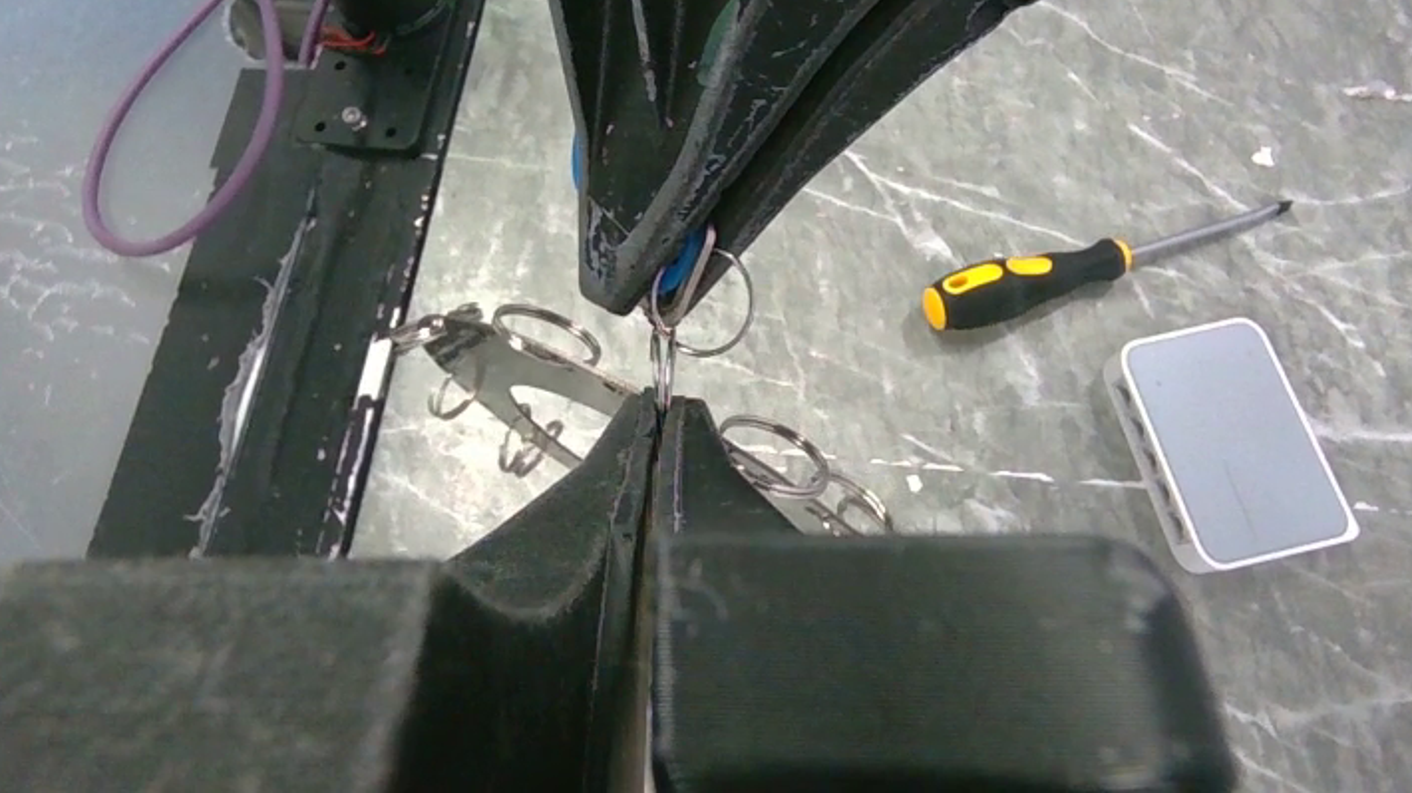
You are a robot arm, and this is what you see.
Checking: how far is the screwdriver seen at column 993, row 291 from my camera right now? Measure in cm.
Approximately 39.9 centimeters.
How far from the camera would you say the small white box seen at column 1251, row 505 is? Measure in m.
Somewhere near 0.365 meters.
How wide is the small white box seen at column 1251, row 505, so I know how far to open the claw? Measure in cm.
7.4 centimeters or so.
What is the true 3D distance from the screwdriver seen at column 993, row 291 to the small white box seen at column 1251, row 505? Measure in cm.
14.0 centimeters
